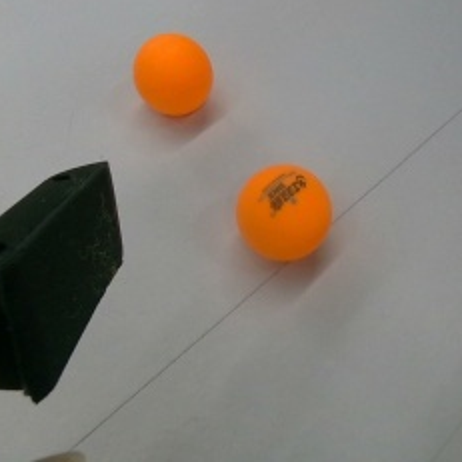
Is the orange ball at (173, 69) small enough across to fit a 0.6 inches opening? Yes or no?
no

